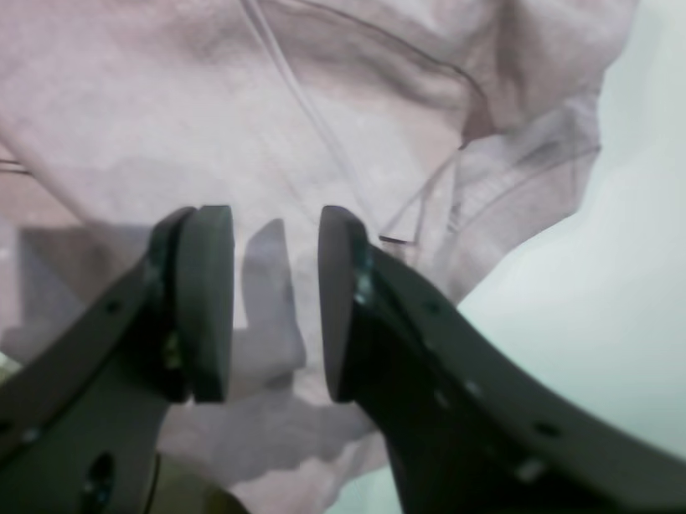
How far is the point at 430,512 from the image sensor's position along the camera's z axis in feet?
0.25

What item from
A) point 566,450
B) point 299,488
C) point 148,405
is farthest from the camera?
point 299,488

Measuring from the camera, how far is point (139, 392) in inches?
3.06

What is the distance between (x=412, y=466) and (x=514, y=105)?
126 mm

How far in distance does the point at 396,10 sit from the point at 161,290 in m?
0.11

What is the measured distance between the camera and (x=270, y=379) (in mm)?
162

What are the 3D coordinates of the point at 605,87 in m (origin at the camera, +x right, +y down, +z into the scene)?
(0.102, -0.066, 0.191)

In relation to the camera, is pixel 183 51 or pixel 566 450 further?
pixel 183 51

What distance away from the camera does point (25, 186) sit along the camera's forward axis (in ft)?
0.46

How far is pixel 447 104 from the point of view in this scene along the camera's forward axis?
0.17 m

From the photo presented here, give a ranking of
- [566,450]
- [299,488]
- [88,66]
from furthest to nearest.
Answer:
1. [299,488]
2. [88,66]
3. [566,450]

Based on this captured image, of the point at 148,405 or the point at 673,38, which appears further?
the point at 673,38

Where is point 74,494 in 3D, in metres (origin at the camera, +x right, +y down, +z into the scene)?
(-0.037, 0.033, 0.060)

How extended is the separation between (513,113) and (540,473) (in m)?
0.14

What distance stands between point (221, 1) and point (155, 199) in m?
0.06

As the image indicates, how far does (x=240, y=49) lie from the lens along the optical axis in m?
0.14

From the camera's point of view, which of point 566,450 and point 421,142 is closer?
point 566,450

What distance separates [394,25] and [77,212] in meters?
0.12

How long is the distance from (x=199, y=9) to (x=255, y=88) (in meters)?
0.03

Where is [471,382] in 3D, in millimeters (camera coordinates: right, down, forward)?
(17, 17, 64)

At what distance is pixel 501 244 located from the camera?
7.44 inches

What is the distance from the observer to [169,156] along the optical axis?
146mm

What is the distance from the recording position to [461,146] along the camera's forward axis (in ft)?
0.57
